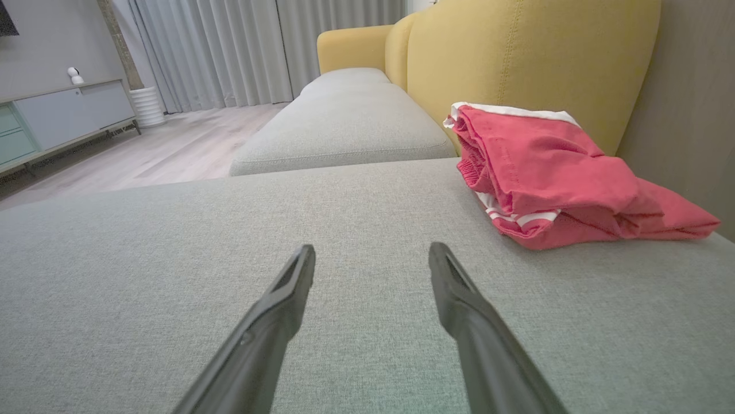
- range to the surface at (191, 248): 27 cm.
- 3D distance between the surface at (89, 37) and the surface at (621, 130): 403 cm.
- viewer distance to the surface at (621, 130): 56 cm.
